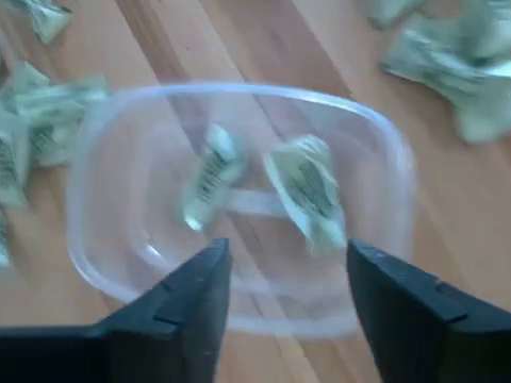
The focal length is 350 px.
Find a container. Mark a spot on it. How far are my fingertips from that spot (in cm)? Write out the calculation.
Where the fingertips would meet: pixel (294, 250), depth ≈ 10.9 cm
Container: pixel (132, 240), depth ≈ 20.3 cm
Forward = object depth − fingertip depth = 20.3 − 10.9 = 9.4 cm
Right of the fingertips ≈ -8.6 cm
Down from the fingertips ≈ 1.0 cm
Straight-line distance = √(forward² + right² + down²) = √(9.4² + (-8.6)² + 1.0²) = 12.8 cm
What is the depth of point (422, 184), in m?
0.167
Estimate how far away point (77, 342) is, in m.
0.036
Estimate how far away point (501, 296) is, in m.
0.157
